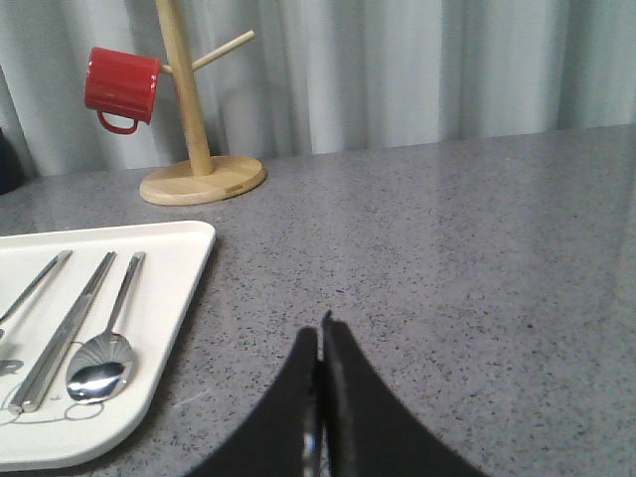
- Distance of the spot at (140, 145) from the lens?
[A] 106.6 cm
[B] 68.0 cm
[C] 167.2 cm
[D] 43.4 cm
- B
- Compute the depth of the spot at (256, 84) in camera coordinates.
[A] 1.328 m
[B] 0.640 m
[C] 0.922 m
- B
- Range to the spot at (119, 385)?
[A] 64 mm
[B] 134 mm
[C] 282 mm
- C
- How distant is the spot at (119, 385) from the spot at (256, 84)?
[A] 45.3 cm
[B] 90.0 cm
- A
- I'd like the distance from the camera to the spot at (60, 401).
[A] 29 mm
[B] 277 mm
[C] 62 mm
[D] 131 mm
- B
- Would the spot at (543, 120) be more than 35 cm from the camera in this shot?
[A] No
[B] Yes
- B
